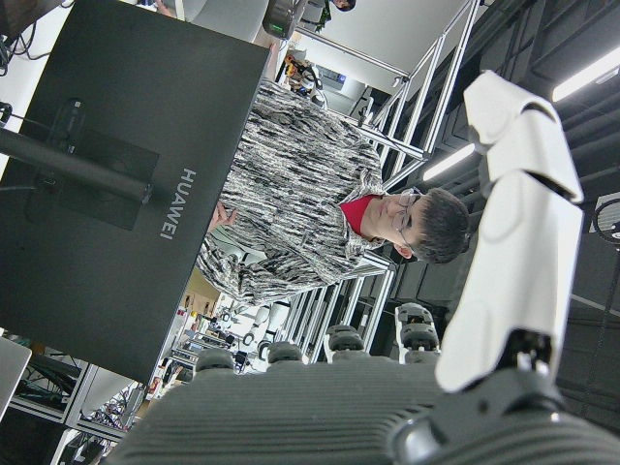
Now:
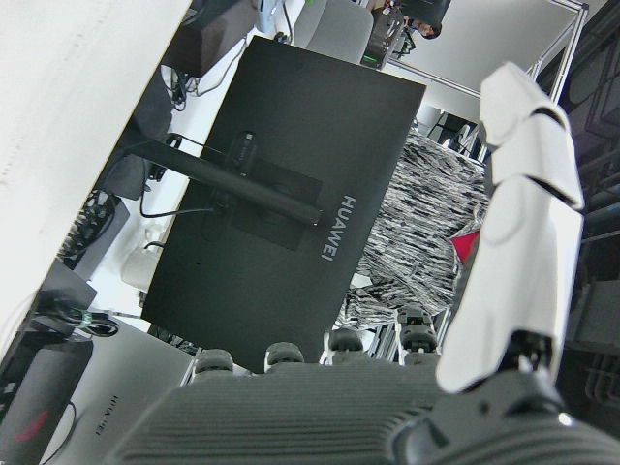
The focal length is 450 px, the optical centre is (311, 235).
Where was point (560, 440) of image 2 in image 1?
on the gripper
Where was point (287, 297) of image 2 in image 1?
[125, 281]
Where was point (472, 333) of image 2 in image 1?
on the gripper
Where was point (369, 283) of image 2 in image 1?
[264, 257]
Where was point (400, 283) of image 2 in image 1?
[294, 254]
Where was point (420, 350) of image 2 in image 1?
on the gripper
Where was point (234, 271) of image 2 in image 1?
[66, 255]
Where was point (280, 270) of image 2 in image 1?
[116, 252]
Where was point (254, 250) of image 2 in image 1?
[86, 231]
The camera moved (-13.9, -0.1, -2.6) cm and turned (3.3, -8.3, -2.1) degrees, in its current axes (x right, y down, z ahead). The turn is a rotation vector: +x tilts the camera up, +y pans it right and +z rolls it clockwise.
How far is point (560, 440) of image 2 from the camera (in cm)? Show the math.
In image 1: it moves with the camera, so can't triangulate
Depth ≈ 7.8 cm
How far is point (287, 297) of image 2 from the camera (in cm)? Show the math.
In image 1: (125, 281)
Lens distortion: small
Corrected for the turn = (125, 281) rotated by (-3.3, 8.3, 2.1) degrees = (195, 299)
Shift in x = 195 − 287 = -92 px
Pixels from centre = 195 − 311 = -116 px
Depth = (focal length × move right − pixels from centre × move ahead) ÷ shift = (450 × (-13.9) − (-116) × (-2.6)) ÷ (-92) = (-6255 − 301.6) ÷ (-92) = -6556.6 ÷ (-92) = 71.3 cm
